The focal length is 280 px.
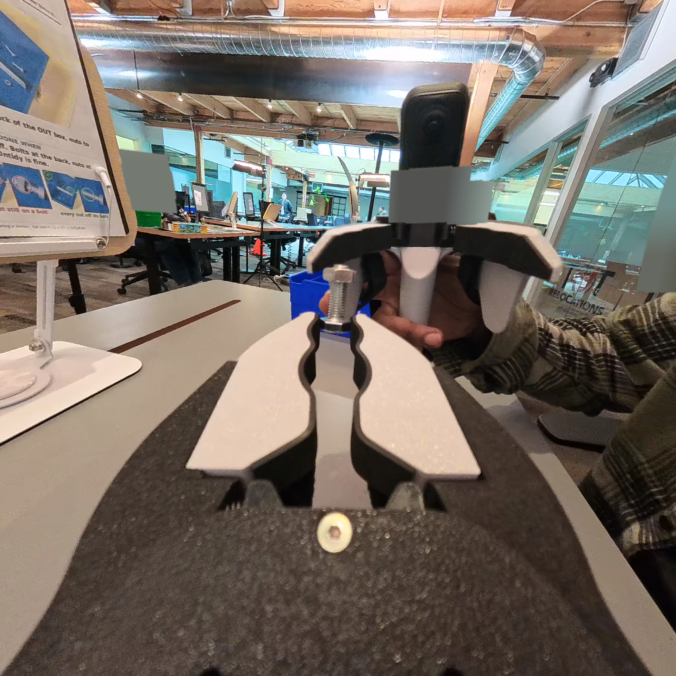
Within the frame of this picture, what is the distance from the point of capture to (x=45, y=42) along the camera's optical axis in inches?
10.90

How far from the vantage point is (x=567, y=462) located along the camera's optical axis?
41.4cm

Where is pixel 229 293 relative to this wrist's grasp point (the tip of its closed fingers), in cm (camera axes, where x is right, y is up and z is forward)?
(-28.7, 10.7, 60.9)

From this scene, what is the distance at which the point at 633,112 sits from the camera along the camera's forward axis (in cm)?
301.4

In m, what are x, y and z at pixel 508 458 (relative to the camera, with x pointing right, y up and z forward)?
(0.040, -0.028, 0.067)

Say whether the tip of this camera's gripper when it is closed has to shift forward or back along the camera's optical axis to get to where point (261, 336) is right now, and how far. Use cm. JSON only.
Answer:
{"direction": "forward", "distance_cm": 38.3}

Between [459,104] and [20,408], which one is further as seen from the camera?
[20,408]

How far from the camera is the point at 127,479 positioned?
60 mm

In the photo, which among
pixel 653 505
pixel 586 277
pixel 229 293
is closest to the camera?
pixel 653 505

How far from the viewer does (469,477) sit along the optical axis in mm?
63

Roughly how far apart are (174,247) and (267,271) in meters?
1.723

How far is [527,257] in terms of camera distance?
0.123 metres

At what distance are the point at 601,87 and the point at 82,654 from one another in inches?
194.76

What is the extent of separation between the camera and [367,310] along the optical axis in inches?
19.77

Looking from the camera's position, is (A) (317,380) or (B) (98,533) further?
(A) (317,380)

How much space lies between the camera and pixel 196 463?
0.064 metres

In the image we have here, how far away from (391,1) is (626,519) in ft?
15.261

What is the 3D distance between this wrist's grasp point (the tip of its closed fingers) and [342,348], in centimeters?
38.1

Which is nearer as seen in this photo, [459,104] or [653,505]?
[459,104]

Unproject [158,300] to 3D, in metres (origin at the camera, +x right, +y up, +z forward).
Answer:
(-0.401, 0.085, 0.635)

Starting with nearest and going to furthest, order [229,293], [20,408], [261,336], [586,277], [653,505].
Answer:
1. [653,505]
2. [20,408]
3. [261,336]
4. [229,293]
5. [586,277]

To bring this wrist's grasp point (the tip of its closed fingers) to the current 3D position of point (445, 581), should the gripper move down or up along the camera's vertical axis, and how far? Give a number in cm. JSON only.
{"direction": "down", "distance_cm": 4.8}

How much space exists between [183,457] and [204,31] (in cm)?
502.9

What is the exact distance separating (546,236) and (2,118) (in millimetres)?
4590

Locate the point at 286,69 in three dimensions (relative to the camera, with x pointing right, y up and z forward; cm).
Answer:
(-66.4, 345.8, 364.9)

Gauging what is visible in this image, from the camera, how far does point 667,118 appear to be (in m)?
2.751

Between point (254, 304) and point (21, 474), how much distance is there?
1.699 feet
